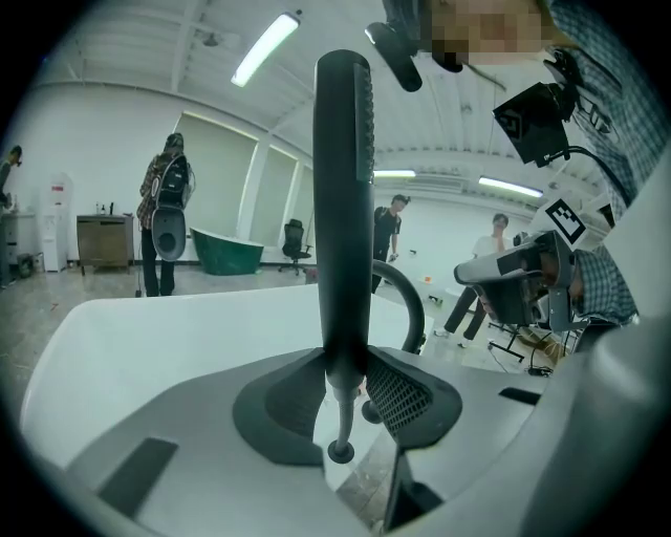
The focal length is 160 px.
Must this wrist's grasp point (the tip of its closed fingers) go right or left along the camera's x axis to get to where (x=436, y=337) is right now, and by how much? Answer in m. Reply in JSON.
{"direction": "right", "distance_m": 1.334}

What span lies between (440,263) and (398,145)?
293.2 centimetres

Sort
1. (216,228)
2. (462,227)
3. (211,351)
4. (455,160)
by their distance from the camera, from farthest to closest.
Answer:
(462,227) → (216,228) → (455,160) → (211,351)

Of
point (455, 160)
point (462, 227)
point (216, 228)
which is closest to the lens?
point (455, 160)

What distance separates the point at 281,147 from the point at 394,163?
2480 millimetres

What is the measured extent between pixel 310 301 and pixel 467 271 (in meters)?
0.920

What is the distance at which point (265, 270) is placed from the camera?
10.027 ft

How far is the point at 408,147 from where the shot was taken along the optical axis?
97.20 inches

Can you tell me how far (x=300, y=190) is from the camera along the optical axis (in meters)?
3.577

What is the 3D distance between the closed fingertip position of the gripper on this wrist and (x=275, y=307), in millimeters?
777

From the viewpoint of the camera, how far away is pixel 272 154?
2.781 metres

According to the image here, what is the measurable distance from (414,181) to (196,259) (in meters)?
4.885

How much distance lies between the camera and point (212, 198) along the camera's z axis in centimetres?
225.8

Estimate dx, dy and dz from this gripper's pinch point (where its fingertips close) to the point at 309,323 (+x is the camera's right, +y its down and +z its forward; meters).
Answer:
(-0.199, 0.304, 0.866)

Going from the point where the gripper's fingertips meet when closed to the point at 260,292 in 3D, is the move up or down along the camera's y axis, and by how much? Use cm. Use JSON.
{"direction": "down", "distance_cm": 6.7}

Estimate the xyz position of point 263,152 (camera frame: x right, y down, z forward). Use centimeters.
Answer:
(-153.6, -234.6, 260.8)

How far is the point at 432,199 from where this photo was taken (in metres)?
3.615

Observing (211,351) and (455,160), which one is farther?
(455,160)

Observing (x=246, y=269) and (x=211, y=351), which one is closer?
(x=211, y=351)

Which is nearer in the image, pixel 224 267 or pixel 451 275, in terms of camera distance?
pixel 224 267

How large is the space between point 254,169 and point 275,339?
3.253 meters

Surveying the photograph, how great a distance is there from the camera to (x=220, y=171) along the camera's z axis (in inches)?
86.34

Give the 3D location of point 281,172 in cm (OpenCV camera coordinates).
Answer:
(-129.3, -213.7, 310.3)

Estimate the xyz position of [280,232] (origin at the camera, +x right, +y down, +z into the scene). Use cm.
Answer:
(-140.1, -85.1, 357.7)

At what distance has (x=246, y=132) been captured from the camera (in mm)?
2195

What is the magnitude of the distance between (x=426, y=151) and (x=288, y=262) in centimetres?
382.9

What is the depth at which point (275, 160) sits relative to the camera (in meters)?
2.889
